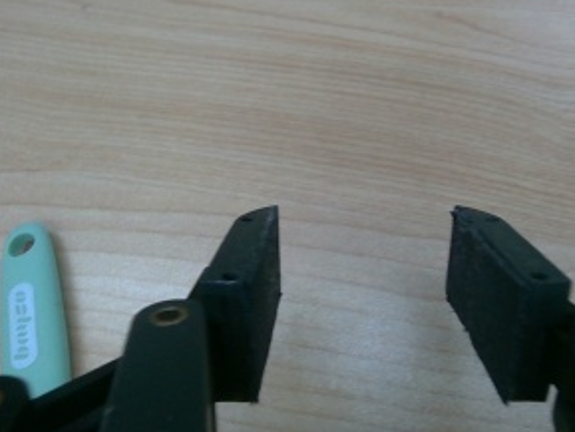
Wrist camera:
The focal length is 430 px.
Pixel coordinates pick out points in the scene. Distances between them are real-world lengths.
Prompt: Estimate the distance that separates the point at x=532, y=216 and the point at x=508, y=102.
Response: 4.5 centimetres

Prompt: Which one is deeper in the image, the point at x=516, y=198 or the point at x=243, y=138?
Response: the point at x=243, y=138

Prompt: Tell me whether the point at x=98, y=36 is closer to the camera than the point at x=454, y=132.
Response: nope

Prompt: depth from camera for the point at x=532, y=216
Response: 12.8 centimetres

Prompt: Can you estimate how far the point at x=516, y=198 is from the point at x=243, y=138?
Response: 9.4 centimetres

